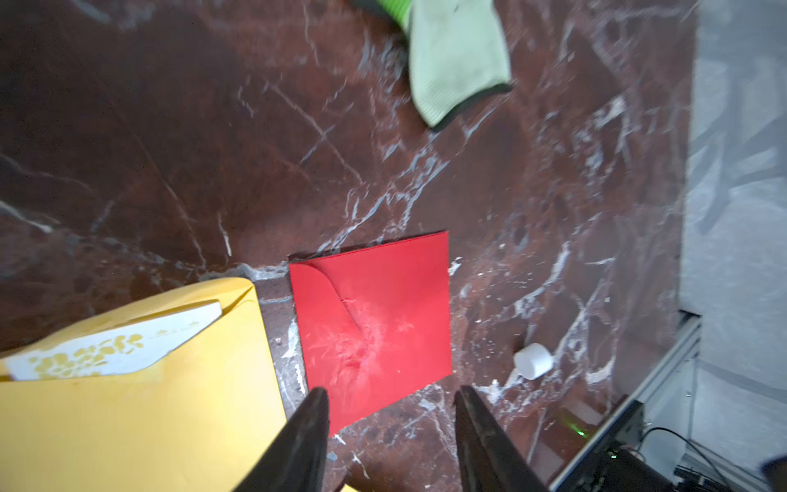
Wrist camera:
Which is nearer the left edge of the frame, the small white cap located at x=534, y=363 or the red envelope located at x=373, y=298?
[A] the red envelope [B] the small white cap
[A]
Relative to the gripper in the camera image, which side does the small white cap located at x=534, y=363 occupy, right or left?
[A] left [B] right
[B]
